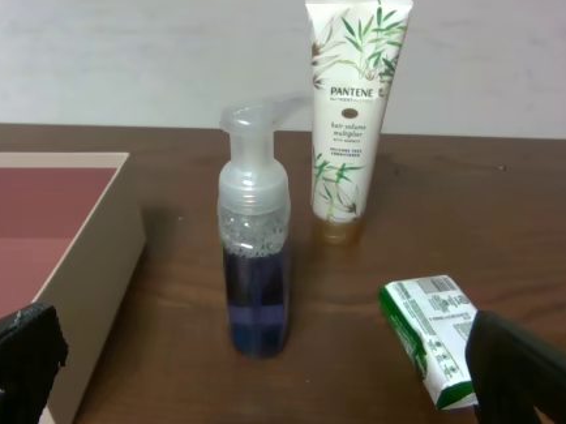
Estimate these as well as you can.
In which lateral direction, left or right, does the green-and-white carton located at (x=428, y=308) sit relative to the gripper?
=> right
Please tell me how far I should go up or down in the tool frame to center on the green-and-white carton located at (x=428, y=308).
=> 12.3 cm down
